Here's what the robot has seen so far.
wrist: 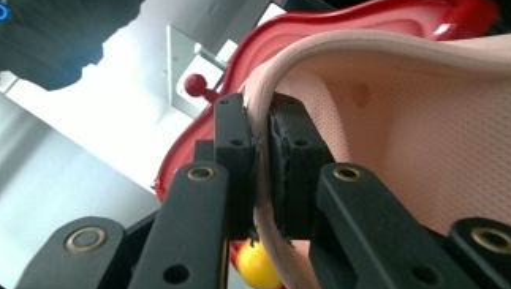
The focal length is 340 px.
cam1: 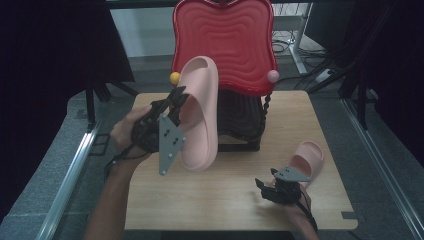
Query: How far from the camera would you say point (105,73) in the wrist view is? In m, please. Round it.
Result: 1.7 metres
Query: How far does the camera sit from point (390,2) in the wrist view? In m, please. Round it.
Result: 0.3 metres
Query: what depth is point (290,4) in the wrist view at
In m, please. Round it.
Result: 1.8 metres
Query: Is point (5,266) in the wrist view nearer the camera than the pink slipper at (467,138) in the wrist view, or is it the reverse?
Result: the pink slipper at (467,138) in the wrist view
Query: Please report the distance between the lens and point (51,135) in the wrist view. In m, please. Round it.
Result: 1.5 metres
